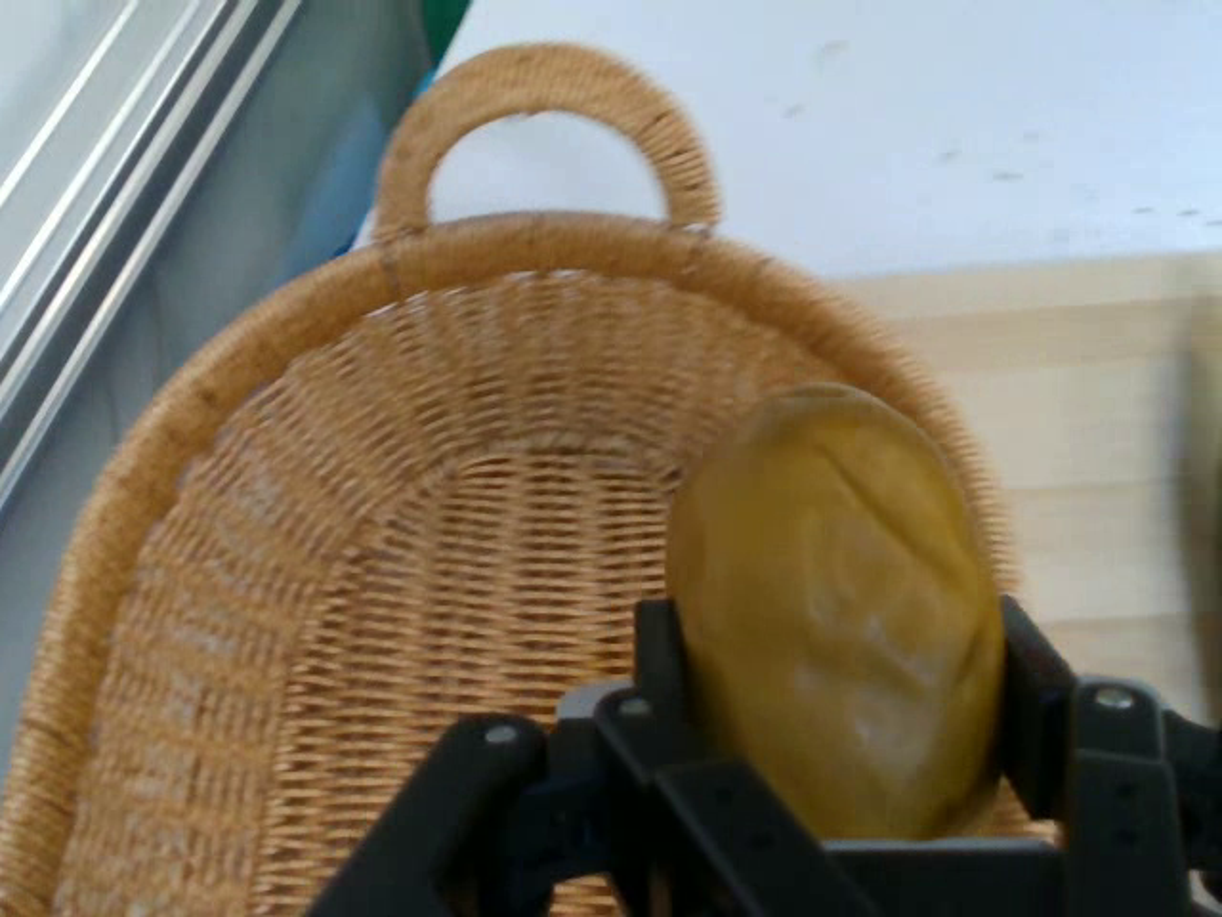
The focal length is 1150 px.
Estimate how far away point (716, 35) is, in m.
0.53
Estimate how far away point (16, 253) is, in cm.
50.2
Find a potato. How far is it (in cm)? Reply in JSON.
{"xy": [835, 608], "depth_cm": 15.4}
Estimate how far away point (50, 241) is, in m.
0.51
